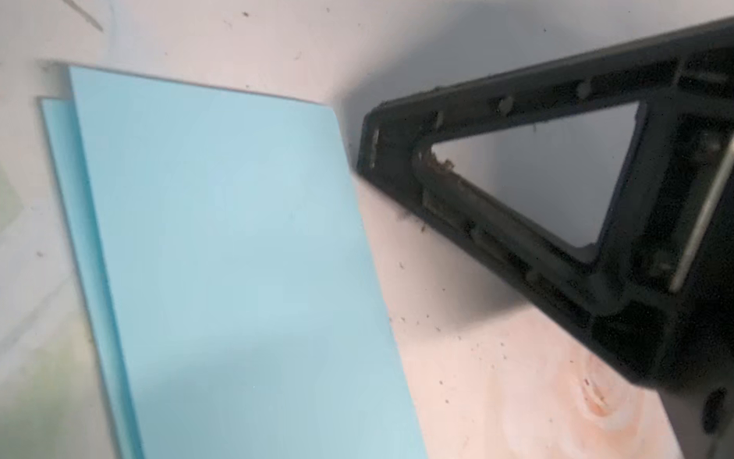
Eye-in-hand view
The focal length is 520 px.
| the spot at (x=381, y=28)/the spot at (x=135, y=314) closer to camera | spot at (x=135, y=314) |
| estimated depth of the spot at (x=259, y=453) (m) | 0.094 |
| lens-to-spot at (x=531, y=1) distance (m) | 0.208 |
| the spot at (x=172, y=205) camera distance (m) | 0.104 |
| camera range to the spot at (x=62, y=84) (m) | 0.103 |
| measured depth of the spot at (x=160, y=327) (m) | 0.094 |
